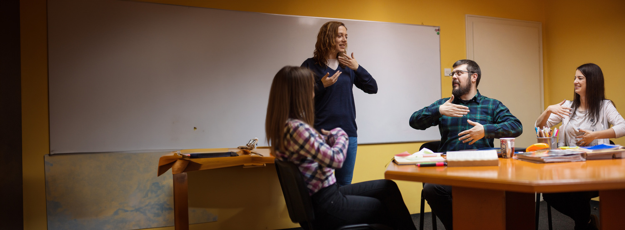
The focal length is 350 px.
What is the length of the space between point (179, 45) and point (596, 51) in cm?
406

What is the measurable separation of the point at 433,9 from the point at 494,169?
2.67 meters

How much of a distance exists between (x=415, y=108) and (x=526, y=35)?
168cm

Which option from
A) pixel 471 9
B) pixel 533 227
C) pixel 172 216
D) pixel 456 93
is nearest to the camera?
pixel 533 227

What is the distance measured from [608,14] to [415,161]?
11.0 ft

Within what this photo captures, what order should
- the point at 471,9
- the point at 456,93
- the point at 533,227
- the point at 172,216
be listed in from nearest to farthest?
the point at 533,227, the point at 456,93, the point at 172,216, the point at 471,9

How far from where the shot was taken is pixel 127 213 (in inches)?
110

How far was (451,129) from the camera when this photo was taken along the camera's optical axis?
89.7 inches

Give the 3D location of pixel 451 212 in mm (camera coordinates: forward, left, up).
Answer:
(1882, -742, -522)

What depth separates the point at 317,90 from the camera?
7.31ft

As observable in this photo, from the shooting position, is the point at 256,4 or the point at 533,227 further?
the point at 256,4

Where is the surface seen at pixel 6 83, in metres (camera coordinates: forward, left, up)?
(2.44, 2.12, 0.22)

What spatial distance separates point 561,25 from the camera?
3.91 metres

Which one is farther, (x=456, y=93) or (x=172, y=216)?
(x=172, y=216)

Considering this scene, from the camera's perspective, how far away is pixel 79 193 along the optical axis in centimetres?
271

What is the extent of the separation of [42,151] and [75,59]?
28.9 inches

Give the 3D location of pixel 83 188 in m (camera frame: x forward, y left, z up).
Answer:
(2.72, 1.77, -0.56)

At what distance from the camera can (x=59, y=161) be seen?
2.68m

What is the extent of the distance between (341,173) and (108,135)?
1861 mm

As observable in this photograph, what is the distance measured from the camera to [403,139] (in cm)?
349

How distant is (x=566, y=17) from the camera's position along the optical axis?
12.7 ft

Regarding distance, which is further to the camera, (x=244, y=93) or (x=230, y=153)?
(x=244, y=93)

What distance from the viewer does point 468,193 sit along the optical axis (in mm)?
1371
